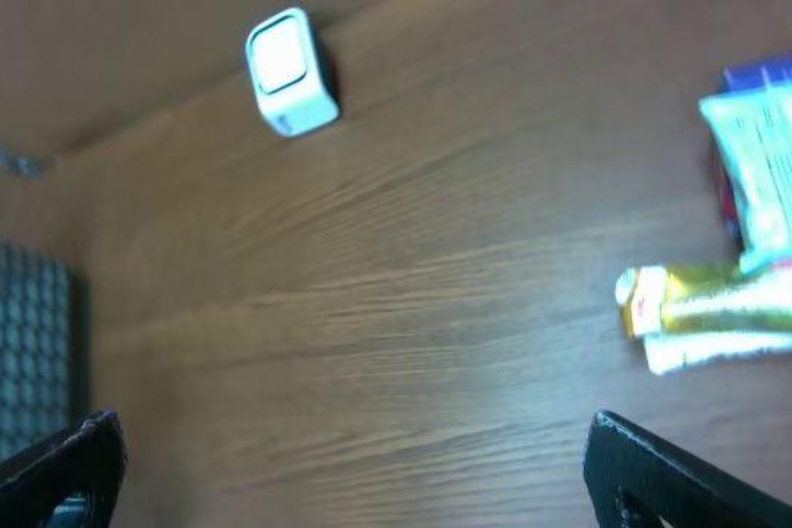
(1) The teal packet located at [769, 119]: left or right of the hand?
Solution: Right
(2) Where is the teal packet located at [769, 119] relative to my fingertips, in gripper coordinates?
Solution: Right by 10.9 inches / up by 1.1 inches / forward by 10.1 inches
